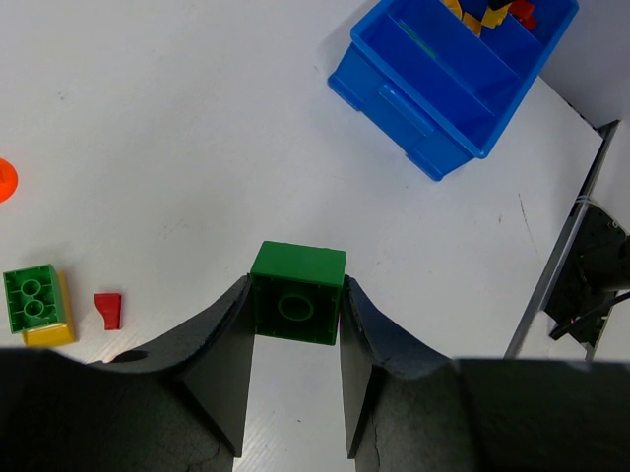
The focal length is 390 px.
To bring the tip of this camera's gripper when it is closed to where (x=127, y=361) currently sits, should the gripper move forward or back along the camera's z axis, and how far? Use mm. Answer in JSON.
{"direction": "back", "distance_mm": 80}

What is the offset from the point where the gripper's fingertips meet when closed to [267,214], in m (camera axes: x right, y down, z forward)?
(-0.043, -0.043, 0.260)

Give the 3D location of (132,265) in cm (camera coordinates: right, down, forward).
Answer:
(-16.9, 2.5, 35.7)

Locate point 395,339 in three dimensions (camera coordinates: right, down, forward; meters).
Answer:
(0.018, 0.023, 0.087)

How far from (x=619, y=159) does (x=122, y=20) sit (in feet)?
2.39

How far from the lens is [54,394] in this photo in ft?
0.12

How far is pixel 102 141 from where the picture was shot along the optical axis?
374 millimetres

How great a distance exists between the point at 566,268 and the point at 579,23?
1.209ft

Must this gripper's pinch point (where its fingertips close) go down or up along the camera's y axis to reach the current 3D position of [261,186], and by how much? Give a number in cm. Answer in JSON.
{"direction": "up", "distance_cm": 7.4}

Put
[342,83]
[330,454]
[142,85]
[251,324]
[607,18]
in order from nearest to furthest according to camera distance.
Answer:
[251,324] → [330,454] → [142,85] → [342,83] → [607,18]

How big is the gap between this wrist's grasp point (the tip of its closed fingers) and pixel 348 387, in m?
0.05

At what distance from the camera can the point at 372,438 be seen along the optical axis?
6.5 cm

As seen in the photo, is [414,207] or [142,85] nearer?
[142,85]

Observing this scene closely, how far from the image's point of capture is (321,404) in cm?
38.1

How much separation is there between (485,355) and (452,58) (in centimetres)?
39.6

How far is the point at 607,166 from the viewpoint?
1.947 feet

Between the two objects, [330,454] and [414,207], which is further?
[414,207]

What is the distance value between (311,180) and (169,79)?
0.613 feet

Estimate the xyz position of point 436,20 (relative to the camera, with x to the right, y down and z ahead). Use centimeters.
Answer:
(16.2, -28.7, 50.2)

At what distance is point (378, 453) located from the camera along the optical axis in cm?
7.0

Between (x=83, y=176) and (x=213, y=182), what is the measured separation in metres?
0.12

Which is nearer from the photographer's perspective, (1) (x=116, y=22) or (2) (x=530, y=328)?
(1) (x=116, y=22)

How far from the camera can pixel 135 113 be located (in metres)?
0.39

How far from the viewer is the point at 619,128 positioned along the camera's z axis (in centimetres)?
62.5

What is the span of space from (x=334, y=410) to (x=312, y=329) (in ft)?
0.91

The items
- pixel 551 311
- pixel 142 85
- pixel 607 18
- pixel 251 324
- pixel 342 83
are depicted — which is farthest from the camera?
pixel 607 18

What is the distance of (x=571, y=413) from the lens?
31 mm
